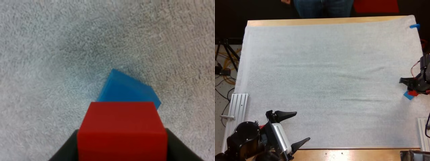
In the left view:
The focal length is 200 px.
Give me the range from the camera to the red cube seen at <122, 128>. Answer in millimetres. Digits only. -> 90
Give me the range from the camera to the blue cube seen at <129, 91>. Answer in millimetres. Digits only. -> 152
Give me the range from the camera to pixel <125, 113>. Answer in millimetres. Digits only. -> 105
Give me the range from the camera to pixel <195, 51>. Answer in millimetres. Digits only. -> 176
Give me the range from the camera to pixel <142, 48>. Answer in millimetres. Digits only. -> 176
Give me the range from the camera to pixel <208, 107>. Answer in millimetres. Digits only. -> 190
